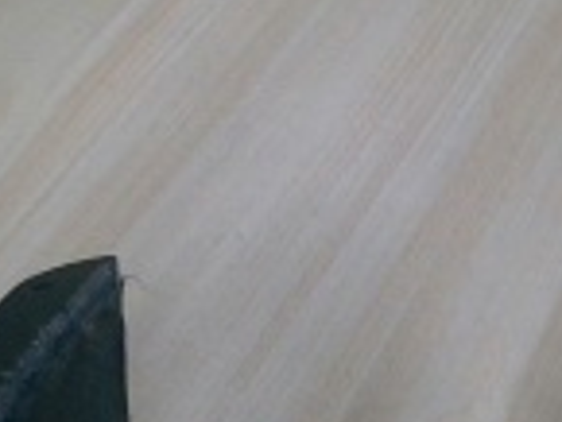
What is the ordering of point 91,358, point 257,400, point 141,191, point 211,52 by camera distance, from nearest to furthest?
point 91,358 < point 257,400 < point 141,191 < point 211,52

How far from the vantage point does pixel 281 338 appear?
0.154 m

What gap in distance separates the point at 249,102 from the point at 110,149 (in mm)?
32

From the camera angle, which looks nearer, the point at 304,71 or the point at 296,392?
the point at 296,392

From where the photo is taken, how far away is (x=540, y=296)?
15.4 centimetres

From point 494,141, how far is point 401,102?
0.075 feet

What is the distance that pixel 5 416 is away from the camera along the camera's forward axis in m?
0.071

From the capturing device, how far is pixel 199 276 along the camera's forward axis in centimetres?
16.4

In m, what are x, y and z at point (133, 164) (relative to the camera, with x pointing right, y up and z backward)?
(-0.031, 0.010, -0.183)

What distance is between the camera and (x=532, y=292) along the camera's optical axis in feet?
0.509

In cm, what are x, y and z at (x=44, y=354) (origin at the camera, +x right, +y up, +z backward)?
(-2.2, -1.4, -8.1)

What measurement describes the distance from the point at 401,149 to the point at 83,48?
0.270 feet

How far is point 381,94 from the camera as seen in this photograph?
7.47 inches

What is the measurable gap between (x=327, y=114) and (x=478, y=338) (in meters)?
0.063

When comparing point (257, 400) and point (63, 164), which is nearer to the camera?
point (257, 400)

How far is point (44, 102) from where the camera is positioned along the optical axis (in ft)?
0.647

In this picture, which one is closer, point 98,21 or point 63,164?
point 63,164

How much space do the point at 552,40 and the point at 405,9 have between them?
1.42 inches

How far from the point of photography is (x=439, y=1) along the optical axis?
0.207m

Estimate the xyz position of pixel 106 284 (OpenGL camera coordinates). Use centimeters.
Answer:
(-2.0, -0.8, -9.7)

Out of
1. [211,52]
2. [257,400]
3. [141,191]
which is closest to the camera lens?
[257,400]

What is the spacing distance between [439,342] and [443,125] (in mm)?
53

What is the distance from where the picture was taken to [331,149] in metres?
0.181
